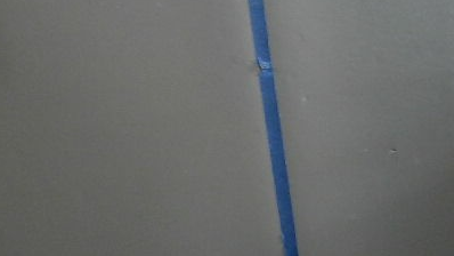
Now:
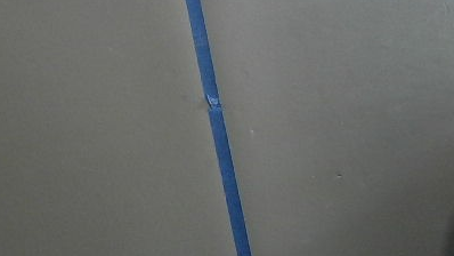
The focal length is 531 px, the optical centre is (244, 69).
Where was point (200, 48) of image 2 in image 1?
[253, 8]
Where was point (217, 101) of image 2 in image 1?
[269, 65]
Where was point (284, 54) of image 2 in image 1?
[343, 18]
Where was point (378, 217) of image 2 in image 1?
[431, 196]
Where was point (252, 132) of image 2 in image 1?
[304, 99]
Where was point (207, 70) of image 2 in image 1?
[260, 31]
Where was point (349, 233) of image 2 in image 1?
[400, 211]
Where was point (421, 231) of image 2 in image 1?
out of view
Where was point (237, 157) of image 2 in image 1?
[287, 125]
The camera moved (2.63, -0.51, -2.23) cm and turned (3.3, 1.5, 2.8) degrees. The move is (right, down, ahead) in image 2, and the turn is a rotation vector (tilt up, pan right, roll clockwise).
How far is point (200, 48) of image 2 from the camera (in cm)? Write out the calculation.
Same point in image 1: (253, 8)
Lens distortion: small
With the camera's turn undone = (253, 8) rotated by (-3.3, -1.5, -2.8) degrees = (237, 39)
Disparity in x = 237 - 200 = 37 px
Pixels from centre = 237 - 244 = -7 px
Depth = (focal length × move right - pixels from centre × move ahead) / disparity = (531 × 2.63 - (-7) × (-2.23)) / 37 = (1396.53 - 15.61) / 37 = 1380.92 / 37 = 37.3 cm
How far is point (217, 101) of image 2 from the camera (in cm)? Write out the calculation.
Same point in image 1: (269, 65)
Lens distortion: small
With the camera's turn undone = (269, 65) rotated by (-3.3, -1.5, -2.8) degrees = (256, 95)
Disparity in x = 256 - 217 = 39 px
Pixels from centre = 256 - 244 = 12 px
Depth = (focal length × move right - pixels from centre × move ahead) / disparity = (531 × 2.63 - 12 × (-2.23)) / 39 = (1396.53 - (-26.76)) / 39 = 1423.29 / 39 = 36.5 cm
